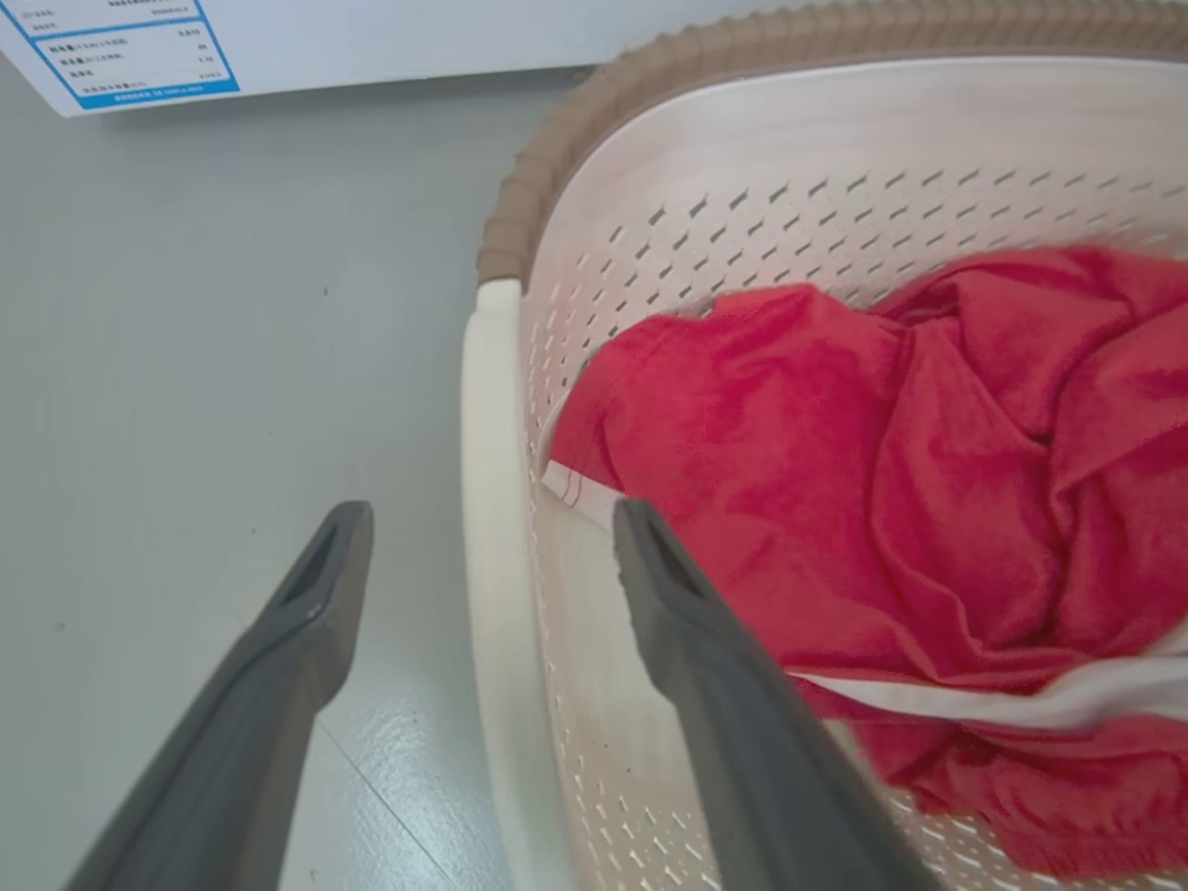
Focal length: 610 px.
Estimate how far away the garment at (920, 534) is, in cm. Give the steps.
Real span ≈ 19.4 cm
Edge pixels: (920, 280), (920, 806)
Apparent span = 806 - 280 = 526 px
Distance from the camera = focal length · real span / apparent span = 610 · 19.4 / 526 = 22.5 cm
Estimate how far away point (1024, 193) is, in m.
0.19
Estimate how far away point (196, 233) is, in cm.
26.4
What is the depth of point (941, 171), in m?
0.18
